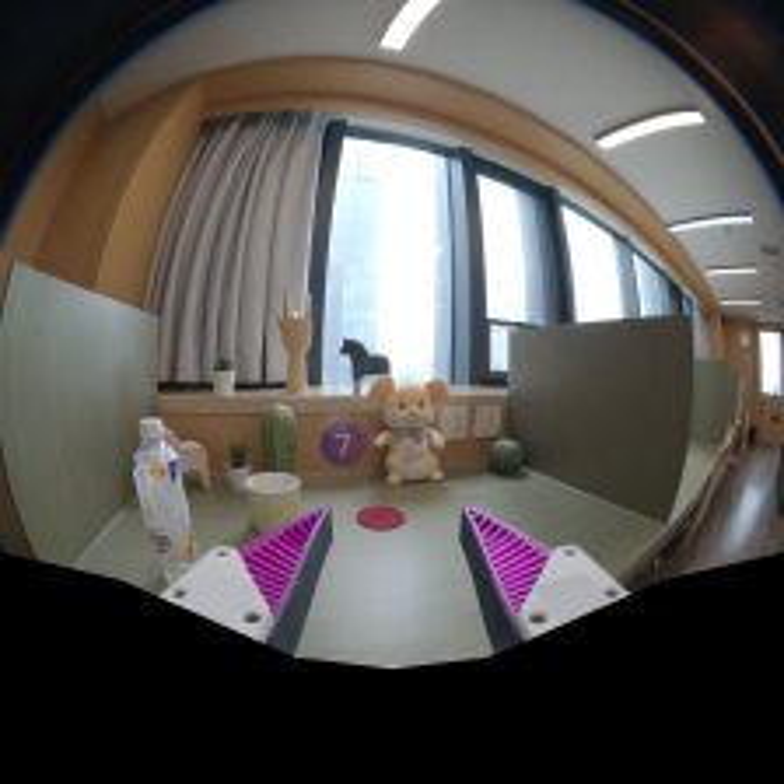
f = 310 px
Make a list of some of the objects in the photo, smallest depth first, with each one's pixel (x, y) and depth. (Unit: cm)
clear plastic bottle: [159, 484]; 24.1 cm
red round coaster: [383, 519]; 52.6 cm
small potted plant: [239, 456]; 60.0 cm
green cactus: [239, 456]; 60.0 cm
green cactus: [278, 425]; 62.8 cm
small potted plant: [222, 369]; 66.6 cm
green cactus: [222, 362]; 66.9 cm
plush mouse toy: [407, 411]; 69.8 cm
green cactus: [505, 456]; 75.4 cm
wooden hand model: [295, 330]; 78.7 cm
black horse figurine: [362, 362]; 83.2 cm
gray curtain: [236, 232]; 89.1 cm
gray curtain: [624, 257]; 202.9 cm

